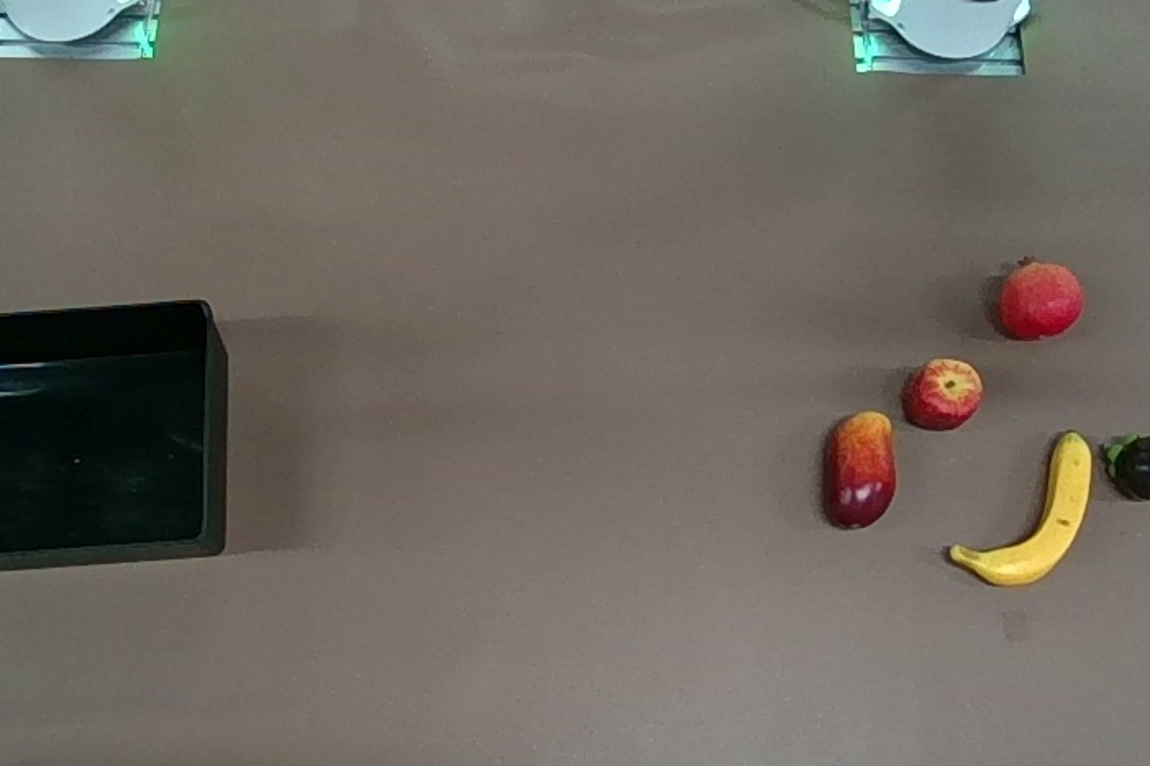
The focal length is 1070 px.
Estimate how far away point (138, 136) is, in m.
1.226
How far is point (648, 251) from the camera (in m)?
1.174
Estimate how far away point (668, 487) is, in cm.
109.5
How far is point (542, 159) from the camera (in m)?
1.213
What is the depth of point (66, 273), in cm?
117.0
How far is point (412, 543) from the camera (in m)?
1.072
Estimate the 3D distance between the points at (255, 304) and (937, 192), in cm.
76.9
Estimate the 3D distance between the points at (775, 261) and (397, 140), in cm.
44.6
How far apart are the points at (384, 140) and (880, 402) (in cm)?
61.8
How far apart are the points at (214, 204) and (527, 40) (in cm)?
41.2
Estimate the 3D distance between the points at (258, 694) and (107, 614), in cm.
17.1
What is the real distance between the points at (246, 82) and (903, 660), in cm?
95.1
